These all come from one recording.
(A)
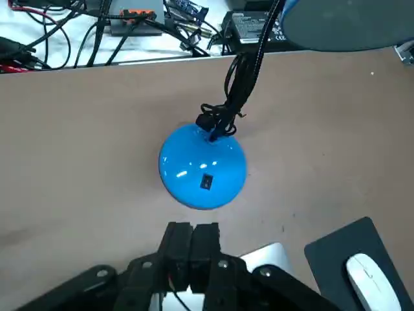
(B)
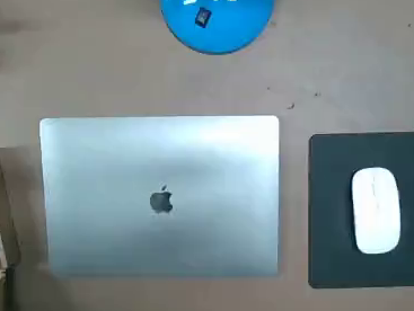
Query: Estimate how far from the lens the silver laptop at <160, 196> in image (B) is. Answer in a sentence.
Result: The z-distance from the camera to the silver laptop at <160, 196> in image (B) is 22.4 inches.
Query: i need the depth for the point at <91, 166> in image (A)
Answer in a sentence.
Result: Relative to the camera, the point at <91, 166> in image (A) sits at a depth of 13.6 inches.
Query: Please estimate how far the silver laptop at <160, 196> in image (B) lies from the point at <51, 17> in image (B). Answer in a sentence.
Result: A straight line from the silver laptop at <160, 196> in image (B) to the point at <51, 17> in image (B) would be 10.3 inches long.
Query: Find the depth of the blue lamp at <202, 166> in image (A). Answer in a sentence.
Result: Seen from the camera, the blue lamp at <202, 166> in image (A) lies at a depth of 15.3 inches.
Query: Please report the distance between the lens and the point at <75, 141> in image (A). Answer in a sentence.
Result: Looking through the camera, the point at <75, 141> in image (A) is about 13.8 inches away.
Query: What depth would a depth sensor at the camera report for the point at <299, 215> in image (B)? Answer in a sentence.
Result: The point at <299, 215> in image (B) has a depth from the camera of 22.3 inches.
